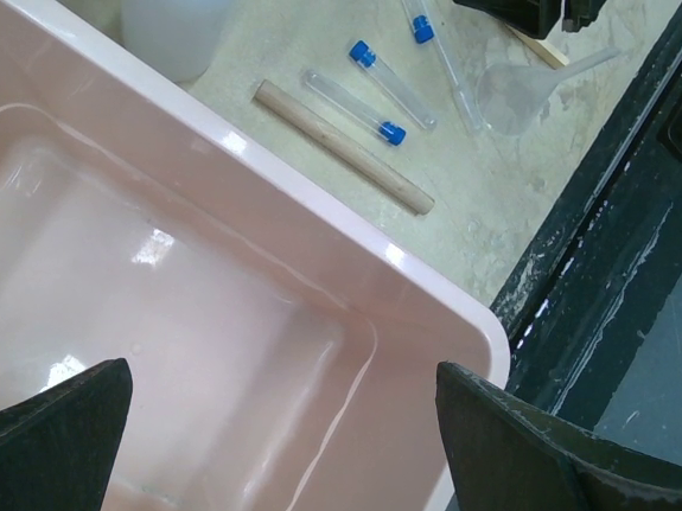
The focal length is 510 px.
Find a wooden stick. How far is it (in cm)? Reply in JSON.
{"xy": [273, 97], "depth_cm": 34.3}
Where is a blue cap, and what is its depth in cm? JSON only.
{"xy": [361, 53], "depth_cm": 36.4}
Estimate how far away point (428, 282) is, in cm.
23.0
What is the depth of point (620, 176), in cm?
45.7
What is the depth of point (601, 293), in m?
0.448
